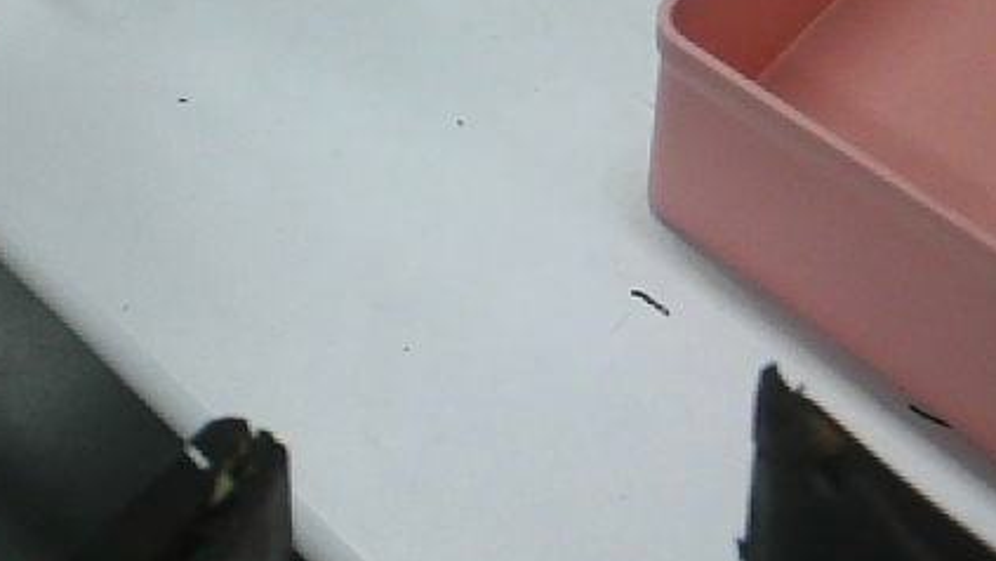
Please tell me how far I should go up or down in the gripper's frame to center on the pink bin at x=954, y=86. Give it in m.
Down 0.06 m.
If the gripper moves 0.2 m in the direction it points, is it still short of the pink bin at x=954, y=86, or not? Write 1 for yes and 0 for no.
1
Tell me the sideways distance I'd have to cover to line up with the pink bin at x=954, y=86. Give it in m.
Right 0.18 m.
